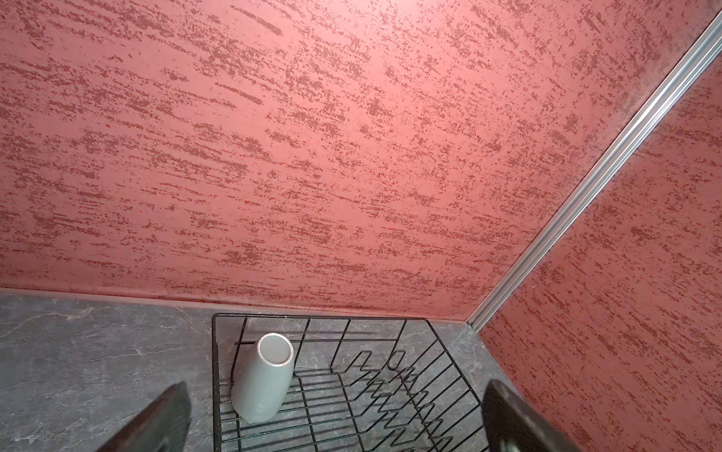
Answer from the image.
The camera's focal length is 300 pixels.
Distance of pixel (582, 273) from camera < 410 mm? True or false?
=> False
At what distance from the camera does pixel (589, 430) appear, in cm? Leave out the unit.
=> 73.3
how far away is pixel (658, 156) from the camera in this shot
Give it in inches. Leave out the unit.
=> 28.5
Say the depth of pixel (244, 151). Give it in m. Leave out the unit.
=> 0.447
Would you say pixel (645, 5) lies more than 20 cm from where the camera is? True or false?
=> True
